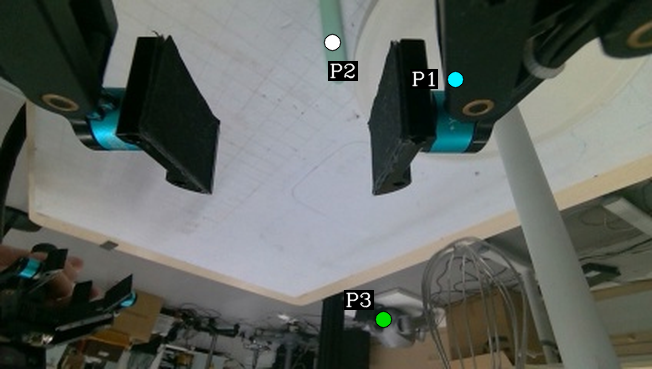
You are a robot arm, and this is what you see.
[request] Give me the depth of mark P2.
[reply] Approx. 25.6 cm.
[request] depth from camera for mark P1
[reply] Approx. 5.8 cm.
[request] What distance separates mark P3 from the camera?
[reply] Approx. 249.4 cm.
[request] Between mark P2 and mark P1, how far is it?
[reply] Approx. 21.8 cm.
